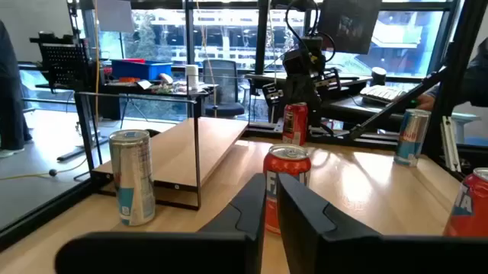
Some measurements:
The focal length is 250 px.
What's the real length of the silver beverage can at column 415, row 117, longest dimension in mm?
135 millimetres
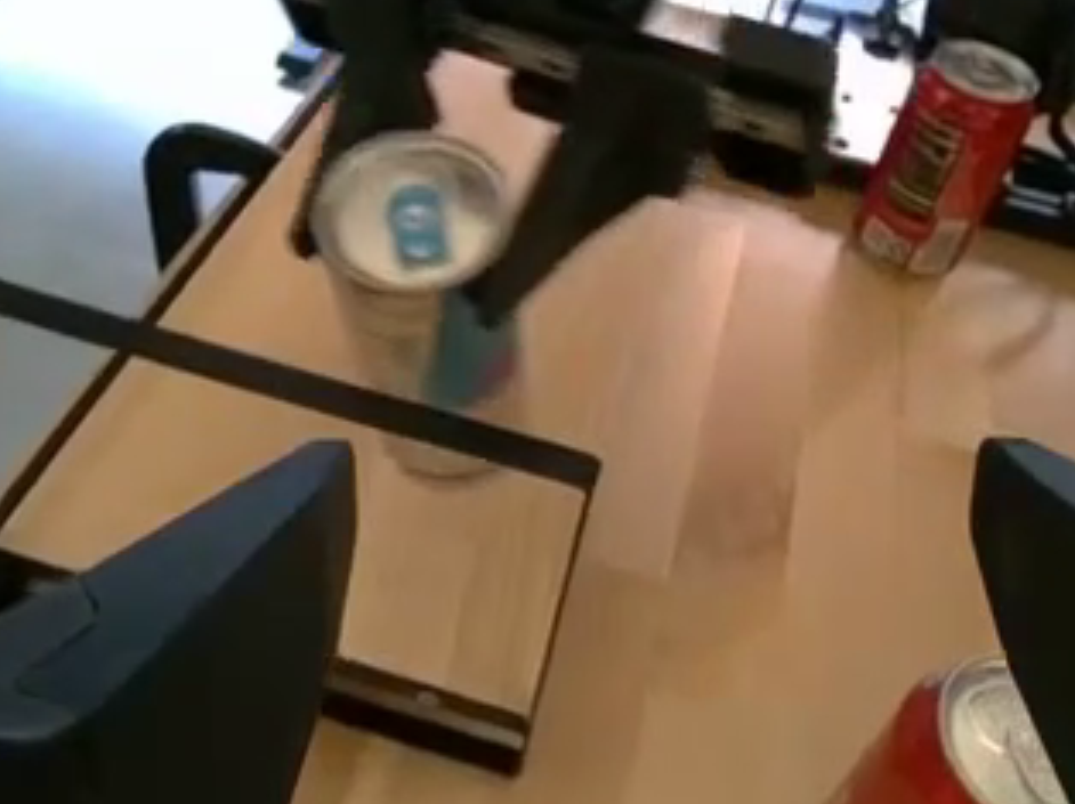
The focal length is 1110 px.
What's the real length of the red can at column 970, row 104, longest dimension in mm?
126 millimetres
